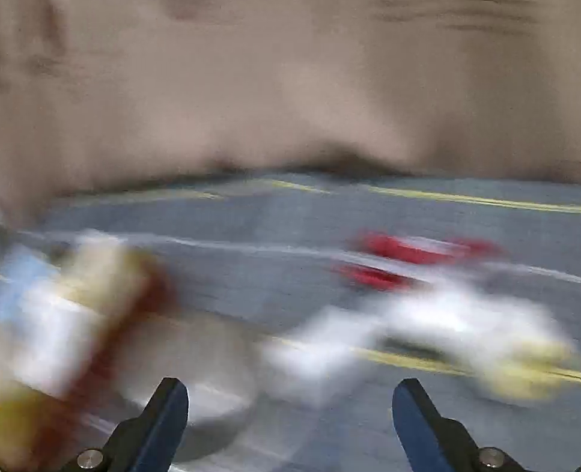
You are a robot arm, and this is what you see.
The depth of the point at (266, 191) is 17.9 inches.
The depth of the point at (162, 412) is 3.4 inches.
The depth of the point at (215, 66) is 17.1 inches.
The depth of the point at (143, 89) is 18.1 inches.
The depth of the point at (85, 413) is 8.7 inches.
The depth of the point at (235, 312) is 11.9 inches.
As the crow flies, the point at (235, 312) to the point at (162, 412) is 8.6 inches.
